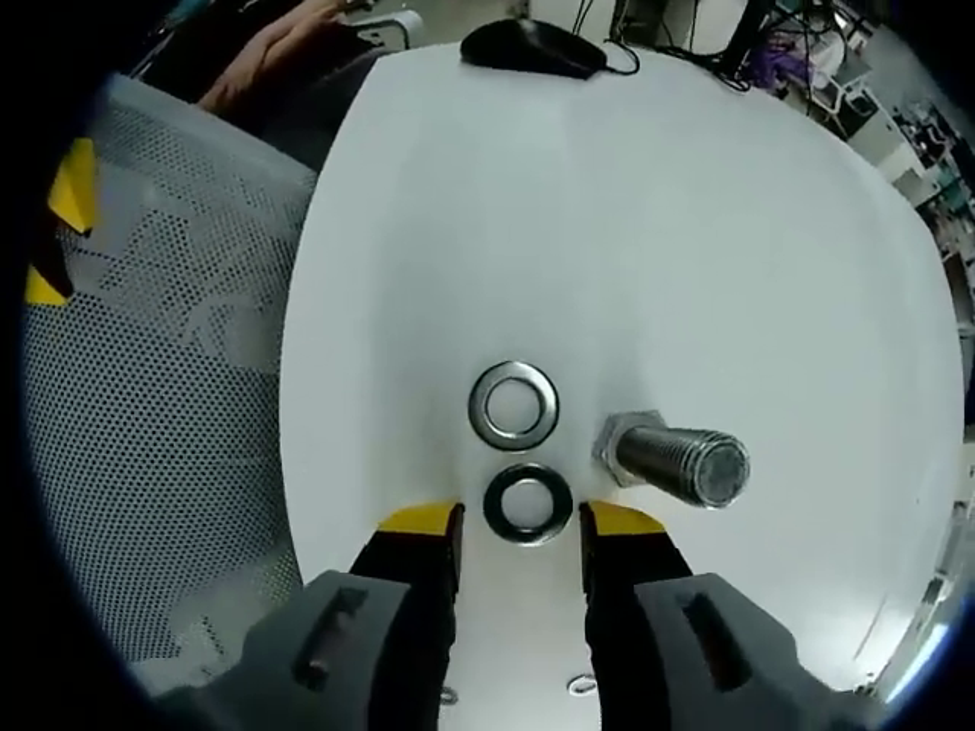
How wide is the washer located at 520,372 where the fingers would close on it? about 0.036 m
